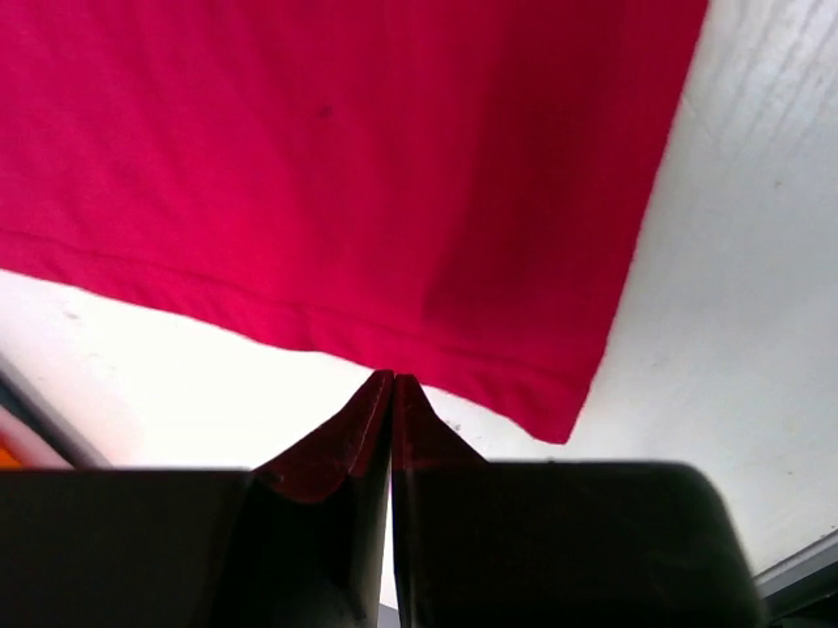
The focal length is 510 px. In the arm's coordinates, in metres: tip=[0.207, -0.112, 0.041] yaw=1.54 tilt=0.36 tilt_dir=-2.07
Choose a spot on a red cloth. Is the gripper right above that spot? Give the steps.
Red cloth: at (394, 183)
Going straight down, the gripper lands at: (419, 329)
Offset right in the image ~ -0.007 m
Offset up in the image ~ 0.051 m
Image right, in the arm's axes = (cos(yaw), sin(yaw)) = (cos(1.54), sin(1.54)) = (0.031, 1.000)
Image up, in the arm's axes = (-sin(yaw), cos(yaw)) = (-1.000, 0.031)
Move = offset right * image right + offset up * image up = -0.007 * (0.031, 1.000) + 0.051 * (-1.000, 0.031) = (-0.051, -0.005) m
Target = tip + move = (0.207, -0.112) + (-0.051, -0.005) = (0.156, -0.117) m
Length of the move = sqrt((-0.051)**2 + (-0.005)**2) = 0.051 m
Lined up (within 0.02 m)? 0.051 >= 0.02, so no
